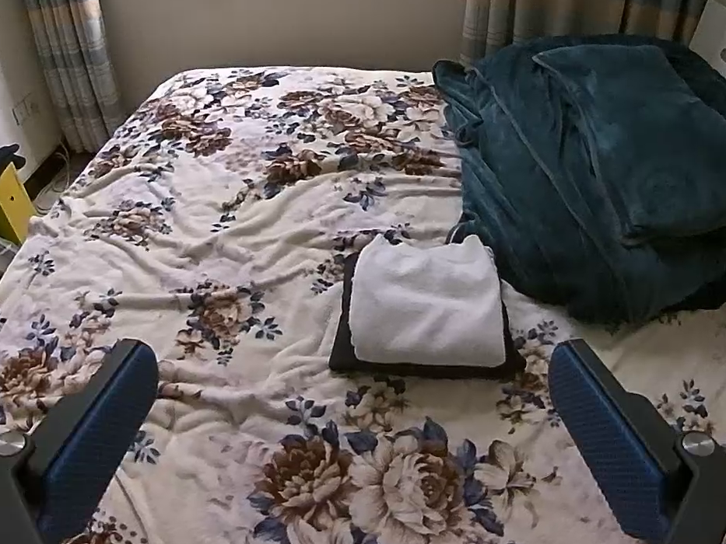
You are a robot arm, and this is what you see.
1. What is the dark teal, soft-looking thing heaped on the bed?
It is a blanket.
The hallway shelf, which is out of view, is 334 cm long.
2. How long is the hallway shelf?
The hallway shelf is 334 cm long.
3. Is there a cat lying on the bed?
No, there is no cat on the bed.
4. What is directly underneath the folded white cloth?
A folded black cloth.
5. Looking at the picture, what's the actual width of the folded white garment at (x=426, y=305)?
about 0.250 m
